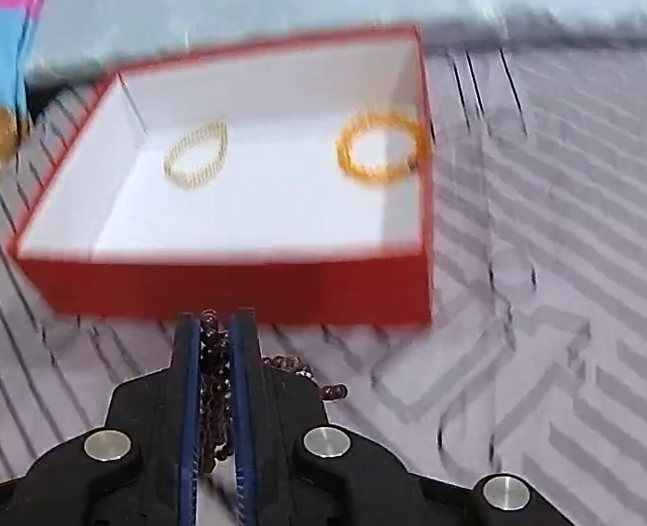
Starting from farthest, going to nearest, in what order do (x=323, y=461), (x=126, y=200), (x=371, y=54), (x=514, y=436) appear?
(x=126, y=200), (x=371, y=54), (x=514, y=436), (x=323, y=461)

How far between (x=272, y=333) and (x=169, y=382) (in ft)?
0.695

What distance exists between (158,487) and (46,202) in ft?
0.975

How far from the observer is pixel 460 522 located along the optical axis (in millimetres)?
71

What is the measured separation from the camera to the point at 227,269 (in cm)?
26.1

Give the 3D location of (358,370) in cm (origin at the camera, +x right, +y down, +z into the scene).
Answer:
(1.8, 5.3, 28.3)

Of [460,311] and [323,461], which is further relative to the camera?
[460,311]

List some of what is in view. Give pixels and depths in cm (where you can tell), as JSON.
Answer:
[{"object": "pale gold bracelet", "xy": [197, 153]}, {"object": "orange bead bracelet", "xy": [381, 144]}, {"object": "red box", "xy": [241, 286], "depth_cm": 27.4}, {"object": "striped grey sheet", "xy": [633, 310], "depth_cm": 26.9}, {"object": "dark purple bead bracelet", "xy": [213, 375]}]

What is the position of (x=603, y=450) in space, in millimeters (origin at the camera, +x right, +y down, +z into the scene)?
(130, 87, 232)

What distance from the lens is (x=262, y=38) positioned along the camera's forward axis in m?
0.436

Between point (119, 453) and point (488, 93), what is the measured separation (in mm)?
376

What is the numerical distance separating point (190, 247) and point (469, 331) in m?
0.177

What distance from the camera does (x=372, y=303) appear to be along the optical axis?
0.895ft

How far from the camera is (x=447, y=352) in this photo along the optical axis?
0.918ft

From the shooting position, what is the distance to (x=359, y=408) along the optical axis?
0.892ft

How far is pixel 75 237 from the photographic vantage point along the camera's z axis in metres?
0.353

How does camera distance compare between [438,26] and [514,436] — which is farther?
[438,26]

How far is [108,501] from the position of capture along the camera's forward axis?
6.9cm
